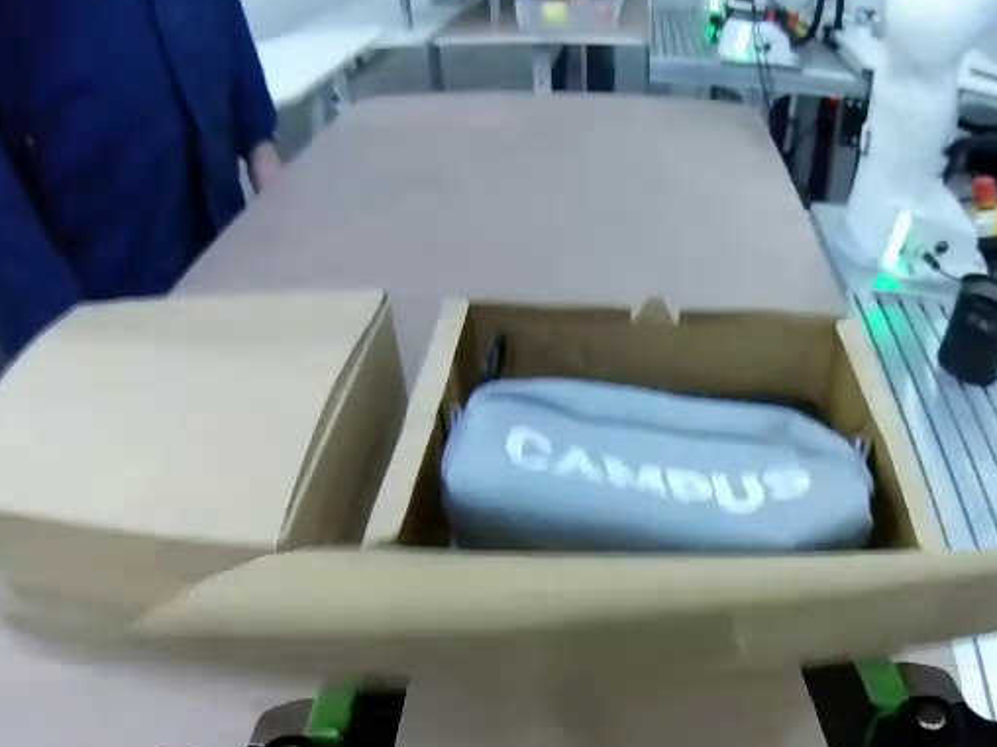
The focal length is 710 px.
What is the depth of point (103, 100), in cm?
56.6
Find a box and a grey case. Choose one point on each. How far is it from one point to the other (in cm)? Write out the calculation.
Box: pixel (860, 404), depth ≈ 35.5 cm
Grey case: pixel (650, 471), depth ≈ 33.0 cm
Difference in the image plane ≈ 12.1 cm
Depth difference = 35.5 - 33.0 = 2.5 cm
Total distance = √(difference in the image plane² + depth difference²) = √(12.1² + 2.5²) = 12.4 cm
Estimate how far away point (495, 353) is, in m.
0.42
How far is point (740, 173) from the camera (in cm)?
74.9
